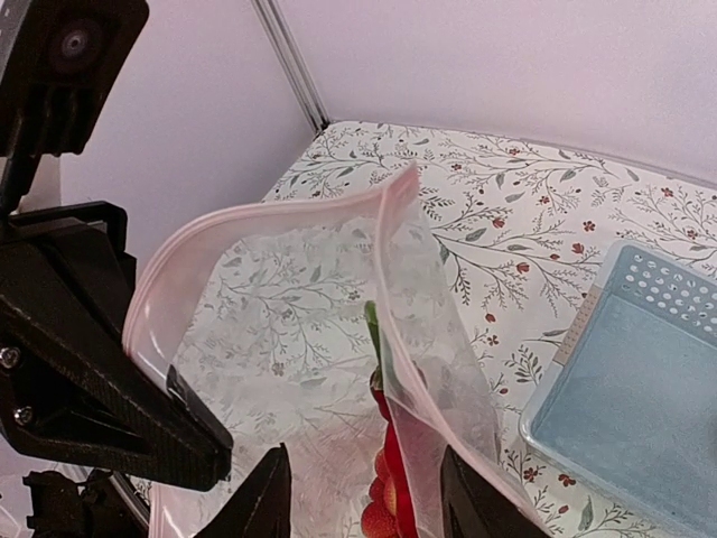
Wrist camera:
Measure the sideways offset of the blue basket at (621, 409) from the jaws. right 24.3 cm
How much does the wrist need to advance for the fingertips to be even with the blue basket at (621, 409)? 13.5 cm
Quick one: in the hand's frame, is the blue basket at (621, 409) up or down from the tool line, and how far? down 15.3 cm
